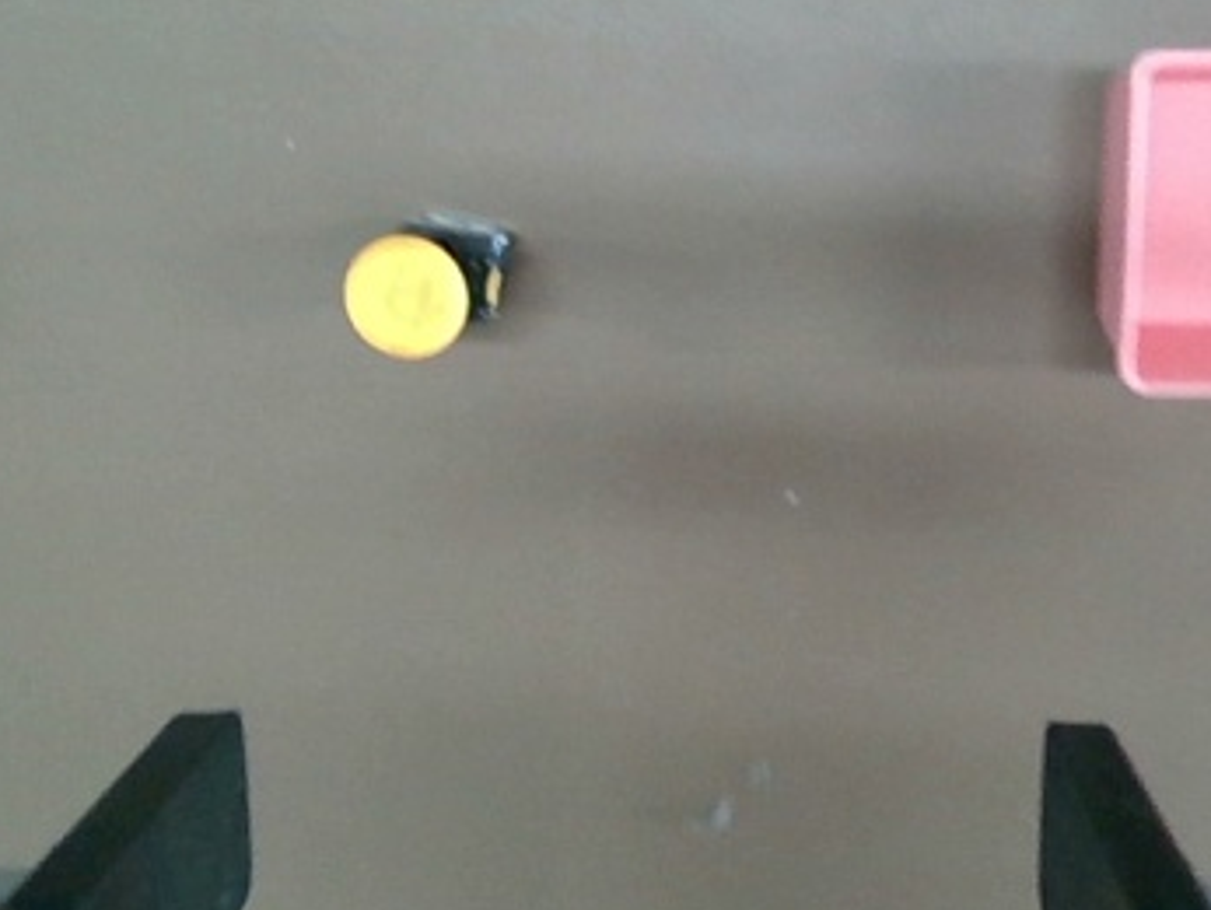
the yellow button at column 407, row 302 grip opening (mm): 39
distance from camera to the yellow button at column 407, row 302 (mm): 429
